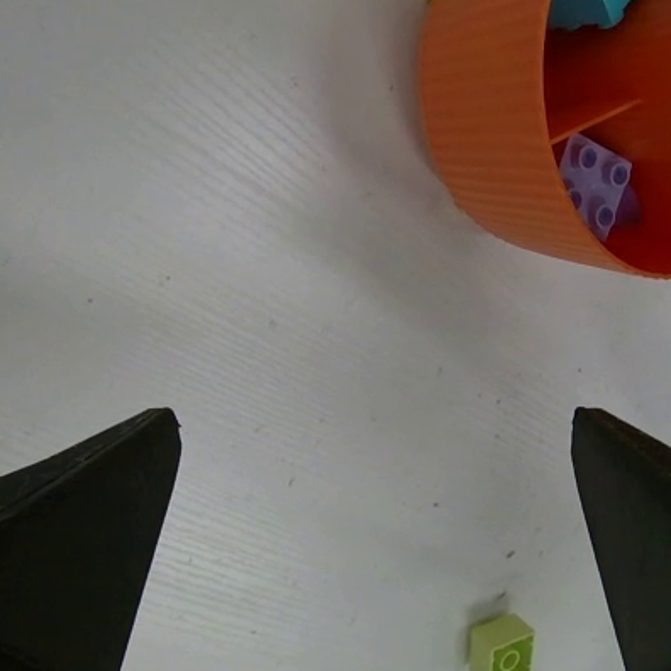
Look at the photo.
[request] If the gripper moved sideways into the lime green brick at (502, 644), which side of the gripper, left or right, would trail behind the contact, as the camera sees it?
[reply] left
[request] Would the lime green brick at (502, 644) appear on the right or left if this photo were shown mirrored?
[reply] left
